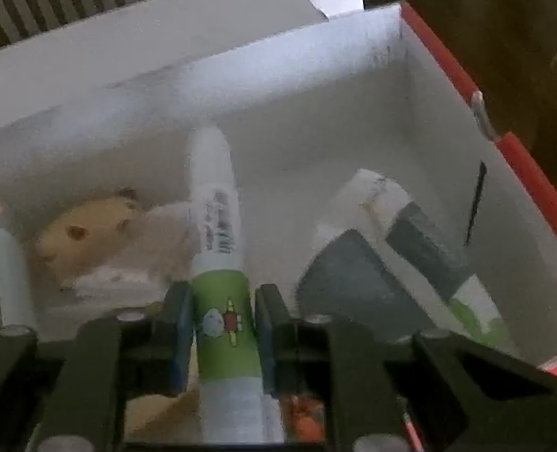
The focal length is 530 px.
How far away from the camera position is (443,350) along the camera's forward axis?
8.8cm

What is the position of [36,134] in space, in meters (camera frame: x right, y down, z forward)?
(-0.140, -0.051, 0.284)

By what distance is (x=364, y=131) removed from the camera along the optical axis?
346mm

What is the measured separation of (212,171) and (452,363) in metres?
0.109

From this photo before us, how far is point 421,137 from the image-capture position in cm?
32.4

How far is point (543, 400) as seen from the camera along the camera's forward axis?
6.8cm

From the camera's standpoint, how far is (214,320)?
138mm

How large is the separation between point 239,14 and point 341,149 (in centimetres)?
21.8

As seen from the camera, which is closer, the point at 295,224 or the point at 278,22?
the point at 295,224

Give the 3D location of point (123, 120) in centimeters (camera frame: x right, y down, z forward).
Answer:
(-8.9, -6.0, 29.4)

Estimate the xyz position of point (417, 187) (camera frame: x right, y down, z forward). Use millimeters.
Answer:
(88, -23, 332)

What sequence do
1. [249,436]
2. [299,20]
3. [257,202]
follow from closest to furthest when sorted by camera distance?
1. [249,436]
2. [257,202]
3. [299,20]

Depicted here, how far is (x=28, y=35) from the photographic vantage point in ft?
3.725

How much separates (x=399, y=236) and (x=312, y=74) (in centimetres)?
11.8

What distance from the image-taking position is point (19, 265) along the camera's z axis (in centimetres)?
17.5

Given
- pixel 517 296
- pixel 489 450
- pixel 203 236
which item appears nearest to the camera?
pixel 489 450

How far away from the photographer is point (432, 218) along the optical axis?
0.317 m

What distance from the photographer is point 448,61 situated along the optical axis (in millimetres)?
245

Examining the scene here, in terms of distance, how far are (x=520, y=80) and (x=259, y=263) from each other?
1.376m

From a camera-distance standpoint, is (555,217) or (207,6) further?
(207,6)

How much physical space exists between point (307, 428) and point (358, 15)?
0.704 feet

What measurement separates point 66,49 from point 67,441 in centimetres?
54.0
